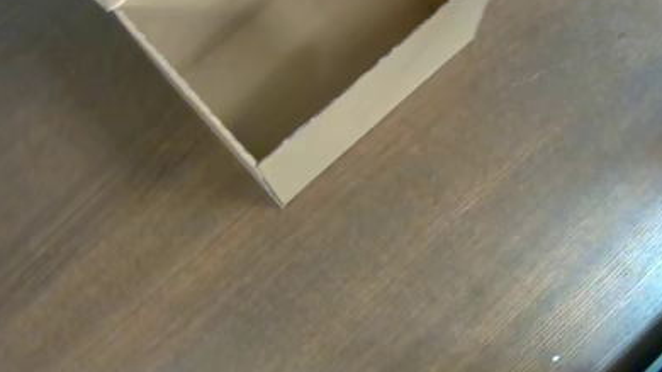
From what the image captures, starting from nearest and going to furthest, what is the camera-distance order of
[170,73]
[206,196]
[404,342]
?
[170,73], [404,342], [206,196]

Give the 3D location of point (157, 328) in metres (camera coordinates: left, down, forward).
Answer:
(0.121, 0.100, 0.384)

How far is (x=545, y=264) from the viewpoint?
1.236 ft

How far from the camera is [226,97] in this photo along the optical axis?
0.420 meters

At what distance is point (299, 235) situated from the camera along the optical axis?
1.289ft

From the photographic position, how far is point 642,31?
1.351 ft

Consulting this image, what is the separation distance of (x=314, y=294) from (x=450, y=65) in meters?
0.197

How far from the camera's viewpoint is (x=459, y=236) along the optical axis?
0.385m

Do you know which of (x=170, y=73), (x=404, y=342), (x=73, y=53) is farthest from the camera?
(x=73, y=53)

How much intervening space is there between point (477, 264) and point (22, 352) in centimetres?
32.5

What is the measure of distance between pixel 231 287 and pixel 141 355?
0.077 meters

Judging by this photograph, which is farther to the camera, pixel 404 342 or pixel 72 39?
pixel 72 39

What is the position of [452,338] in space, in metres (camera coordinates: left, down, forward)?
(-0.083, 0.105, 0.369)

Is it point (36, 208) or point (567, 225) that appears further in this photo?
point (36, 208)

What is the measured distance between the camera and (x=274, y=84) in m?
0.421

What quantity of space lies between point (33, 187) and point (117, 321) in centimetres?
12.1

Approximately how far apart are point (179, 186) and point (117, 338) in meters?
0.116

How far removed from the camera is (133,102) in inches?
16.70

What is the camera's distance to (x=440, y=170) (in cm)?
39.7

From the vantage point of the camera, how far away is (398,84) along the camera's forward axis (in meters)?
0.368

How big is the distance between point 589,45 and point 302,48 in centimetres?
21.6

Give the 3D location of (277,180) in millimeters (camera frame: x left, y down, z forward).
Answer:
(33, -3, 342)

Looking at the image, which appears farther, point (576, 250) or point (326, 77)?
point (326, 77)
